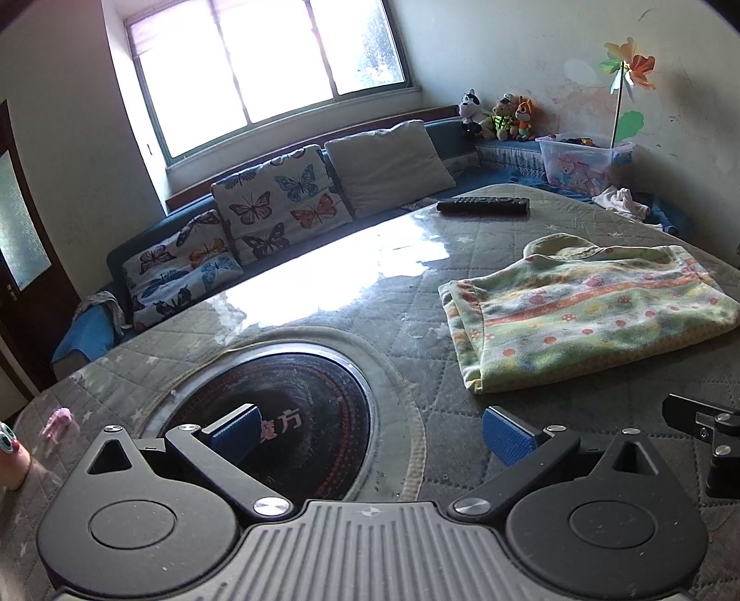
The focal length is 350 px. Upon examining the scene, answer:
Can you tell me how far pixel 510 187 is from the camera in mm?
607

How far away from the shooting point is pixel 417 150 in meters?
1.70

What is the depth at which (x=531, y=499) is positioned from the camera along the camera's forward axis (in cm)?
5.9

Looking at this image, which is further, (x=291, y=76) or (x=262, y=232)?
(x=291, y=76)

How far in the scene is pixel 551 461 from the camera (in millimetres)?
76

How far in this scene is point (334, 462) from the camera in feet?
0.77

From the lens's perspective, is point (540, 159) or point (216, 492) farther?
point (540, 159)

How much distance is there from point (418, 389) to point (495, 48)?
216.8 centimetres

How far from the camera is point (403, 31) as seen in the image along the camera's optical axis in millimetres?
2023

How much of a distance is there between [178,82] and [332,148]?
1.51 m

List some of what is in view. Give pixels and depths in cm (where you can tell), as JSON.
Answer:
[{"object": "round black hotplate", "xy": [287, 425], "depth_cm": 27.7}, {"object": "pinwheel", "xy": [626, 69]}, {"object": "black remote", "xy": [484, 204], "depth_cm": 52.9}, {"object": "folded green fleece garment", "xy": [588, 315], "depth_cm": 25.0}, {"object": "quilted table cover", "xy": [416, 296], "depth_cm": 37.7}, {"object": "clear plastic toy box", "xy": [588, 162]}]

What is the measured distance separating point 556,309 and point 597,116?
5.264 feet

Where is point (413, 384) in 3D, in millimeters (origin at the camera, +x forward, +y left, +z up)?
(275, -33, -48)

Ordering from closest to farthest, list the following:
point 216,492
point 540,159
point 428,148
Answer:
point 216,492 < point 540,159 < point 428,148

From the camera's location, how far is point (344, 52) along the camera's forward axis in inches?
81.98

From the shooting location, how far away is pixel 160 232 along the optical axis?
1511 millimetres

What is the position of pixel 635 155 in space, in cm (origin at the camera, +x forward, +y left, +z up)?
(104.4, -115.7, 75.3)

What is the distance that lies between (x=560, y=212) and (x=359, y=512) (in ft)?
1.83
